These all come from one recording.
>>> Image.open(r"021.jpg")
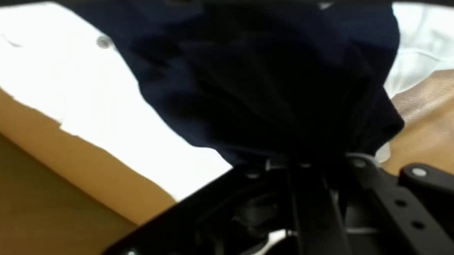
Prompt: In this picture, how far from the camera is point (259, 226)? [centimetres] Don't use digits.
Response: twelve centimetres

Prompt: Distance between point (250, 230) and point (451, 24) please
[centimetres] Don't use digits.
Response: eighteen centimetres

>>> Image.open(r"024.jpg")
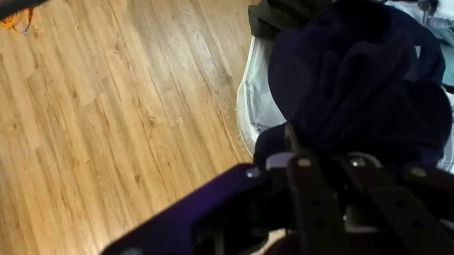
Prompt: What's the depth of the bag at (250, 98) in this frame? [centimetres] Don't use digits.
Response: forty-seven centimetres

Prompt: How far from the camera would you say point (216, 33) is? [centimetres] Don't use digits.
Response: one hundred thirty-seven centimetres

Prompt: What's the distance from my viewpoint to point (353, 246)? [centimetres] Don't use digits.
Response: nine centimetres

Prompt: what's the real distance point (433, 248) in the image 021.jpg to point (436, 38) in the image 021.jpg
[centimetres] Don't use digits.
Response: eighteen centimetres

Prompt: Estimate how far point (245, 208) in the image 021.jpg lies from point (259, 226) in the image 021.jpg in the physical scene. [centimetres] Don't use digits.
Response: one centimetre

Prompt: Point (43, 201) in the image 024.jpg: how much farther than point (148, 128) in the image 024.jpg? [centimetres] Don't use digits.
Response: thirty-eight centimetres

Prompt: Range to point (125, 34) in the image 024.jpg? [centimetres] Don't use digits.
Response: one hundred sixty centimetres

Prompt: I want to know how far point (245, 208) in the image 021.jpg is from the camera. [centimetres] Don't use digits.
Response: twelve centimetres

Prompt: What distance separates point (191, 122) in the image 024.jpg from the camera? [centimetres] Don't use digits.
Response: one hundred forty-four centimetres

